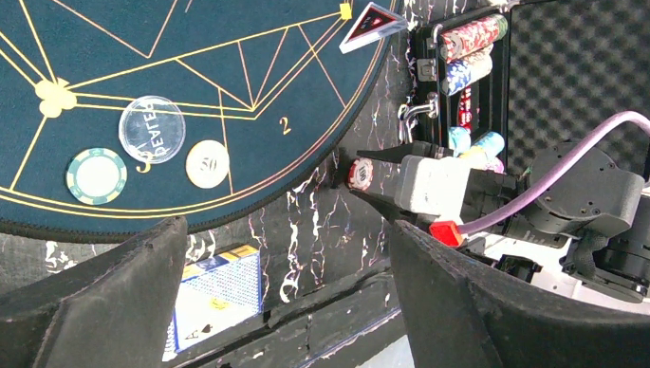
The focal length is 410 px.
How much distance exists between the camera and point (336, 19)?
0.418 meters

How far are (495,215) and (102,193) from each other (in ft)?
0.911

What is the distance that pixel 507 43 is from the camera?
2.165 ft

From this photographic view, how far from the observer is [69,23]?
242mm

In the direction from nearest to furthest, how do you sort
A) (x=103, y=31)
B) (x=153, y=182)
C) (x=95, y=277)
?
1. (x=95, y=277)
2. (x=103, y=31)
3. (x=153, y=182)

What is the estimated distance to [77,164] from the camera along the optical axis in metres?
0.259

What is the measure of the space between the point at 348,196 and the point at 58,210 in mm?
317

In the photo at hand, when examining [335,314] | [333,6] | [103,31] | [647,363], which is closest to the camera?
[647,363]

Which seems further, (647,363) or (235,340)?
(235,340)

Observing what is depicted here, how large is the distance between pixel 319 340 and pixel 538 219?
0.307 meters

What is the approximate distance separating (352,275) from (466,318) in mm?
461

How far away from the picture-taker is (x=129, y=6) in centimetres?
26.7

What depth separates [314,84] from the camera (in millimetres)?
414

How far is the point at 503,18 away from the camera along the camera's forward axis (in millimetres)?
627

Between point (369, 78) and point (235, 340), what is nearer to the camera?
point (235, 340)

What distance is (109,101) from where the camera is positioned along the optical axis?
0.269 m

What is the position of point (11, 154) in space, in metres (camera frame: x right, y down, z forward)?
(-0.190, -0.018, 0.232)

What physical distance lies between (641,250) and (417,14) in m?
0.357

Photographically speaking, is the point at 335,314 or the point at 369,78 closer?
the point at 369,78

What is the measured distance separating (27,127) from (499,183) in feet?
1.195

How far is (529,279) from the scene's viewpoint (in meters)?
0.663

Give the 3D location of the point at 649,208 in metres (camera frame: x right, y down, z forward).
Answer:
(0.259, 0.019, 0.348)

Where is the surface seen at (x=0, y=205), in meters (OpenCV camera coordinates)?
(-0.198, 0.013, 0.233)
